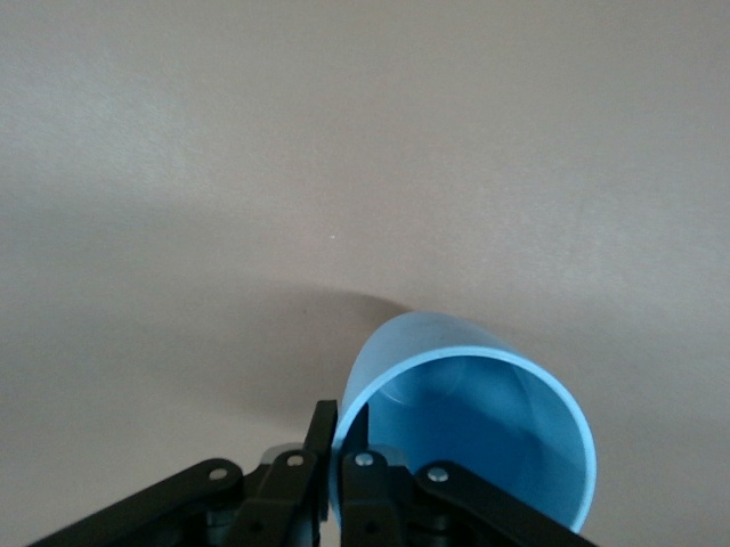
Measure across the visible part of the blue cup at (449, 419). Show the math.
True span ≈ 6.9 cm
Endpoints: (341, 415), (589, 426)
Span in the image = sqrt((589 - 341)^2 + (426 - 415)^2) = 248 px
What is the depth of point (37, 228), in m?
0.23
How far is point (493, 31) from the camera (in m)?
0.22
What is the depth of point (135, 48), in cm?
22.0
